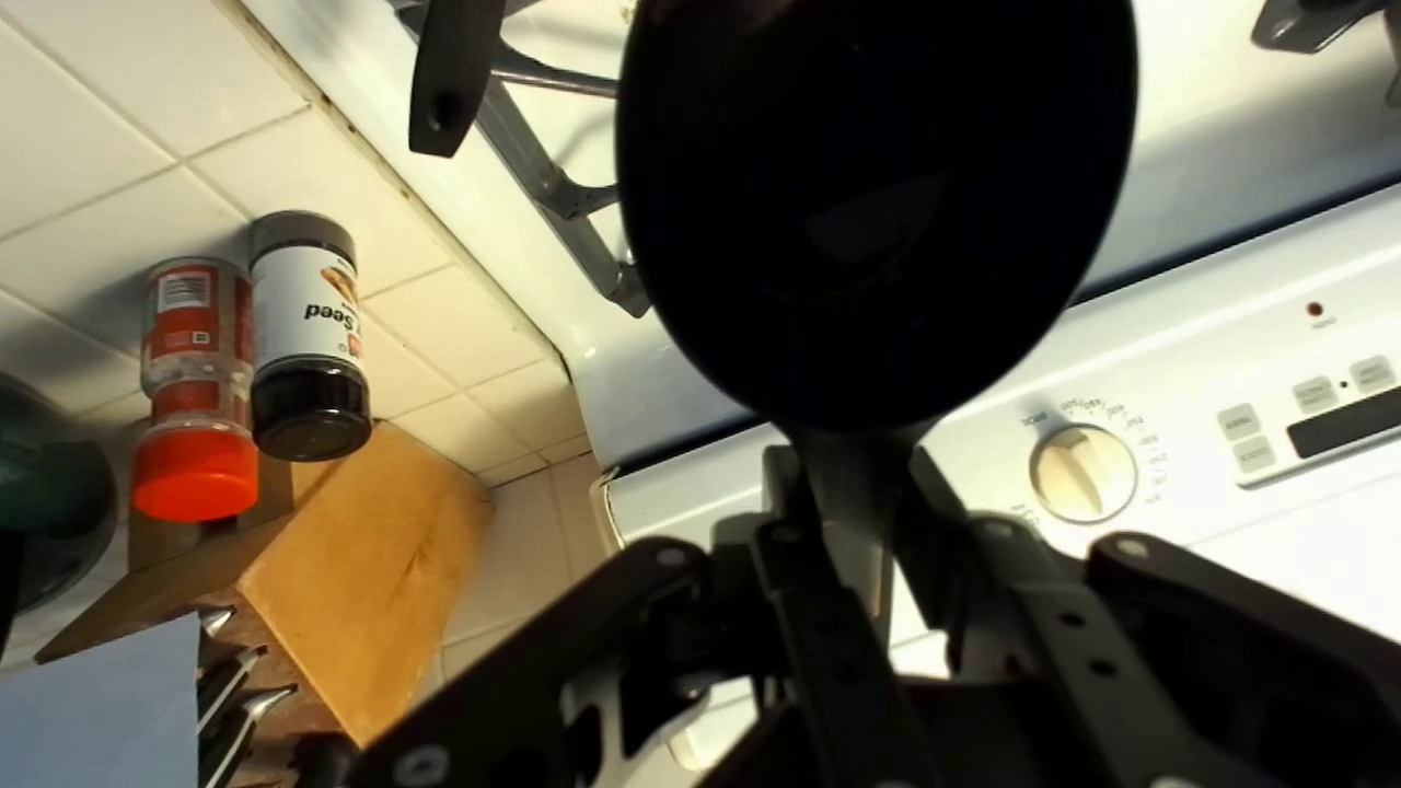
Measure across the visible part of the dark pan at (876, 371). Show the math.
Real span ≈ 8.3 cm
Edge pixels: (623, 218), (1110, 218)
Span in pixels = 1110 − 623 = 487 px
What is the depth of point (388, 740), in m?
0.085
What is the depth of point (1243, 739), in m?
0.104
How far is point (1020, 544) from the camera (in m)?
0.122
